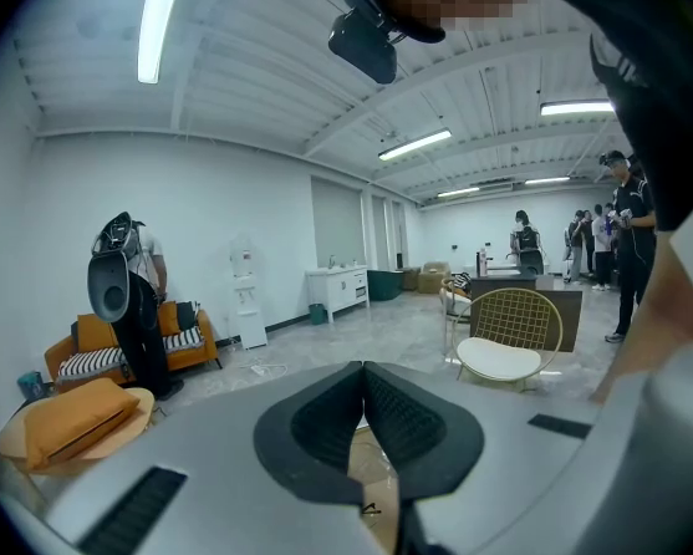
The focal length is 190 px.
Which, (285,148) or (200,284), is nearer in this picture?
(200,284)

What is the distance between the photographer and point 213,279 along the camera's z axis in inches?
82.99

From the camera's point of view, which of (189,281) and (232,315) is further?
(232,315)

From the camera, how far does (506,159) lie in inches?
120.17

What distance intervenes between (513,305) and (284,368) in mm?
1865

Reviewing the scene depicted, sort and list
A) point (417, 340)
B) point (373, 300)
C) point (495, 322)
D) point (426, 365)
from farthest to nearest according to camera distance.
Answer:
point (373, 300)
point (417, 340)
point (426, 365)
point (495, 322)

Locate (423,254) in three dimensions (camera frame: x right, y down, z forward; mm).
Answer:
(2261, -670, 5206)

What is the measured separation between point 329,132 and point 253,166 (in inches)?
48.63

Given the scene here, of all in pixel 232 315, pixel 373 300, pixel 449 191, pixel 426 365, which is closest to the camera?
pixel 426 365

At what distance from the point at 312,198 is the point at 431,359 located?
114.39 inches

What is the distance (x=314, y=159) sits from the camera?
2.880m

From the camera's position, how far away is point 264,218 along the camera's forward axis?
251.0cm

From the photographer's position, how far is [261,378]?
1.400 meters

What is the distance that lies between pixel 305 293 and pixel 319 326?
0.723 m

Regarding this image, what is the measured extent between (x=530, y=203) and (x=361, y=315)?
5.502 m

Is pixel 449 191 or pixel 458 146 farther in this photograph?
pixel 449 191

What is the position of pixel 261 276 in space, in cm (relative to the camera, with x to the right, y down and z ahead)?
(-118.9, -0.2, 255.1)

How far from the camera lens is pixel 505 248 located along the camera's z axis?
161.84 inches

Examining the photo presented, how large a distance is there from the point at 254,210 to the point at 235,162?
28.32 inches

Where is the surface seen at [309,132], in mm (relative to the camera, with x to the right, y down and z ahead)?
(-638, -2303, 2525)

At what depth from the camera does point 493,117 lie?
6.093 ft

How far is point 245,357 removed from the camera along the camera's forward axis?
5.654ft

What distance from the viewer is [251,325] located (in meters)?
2.160
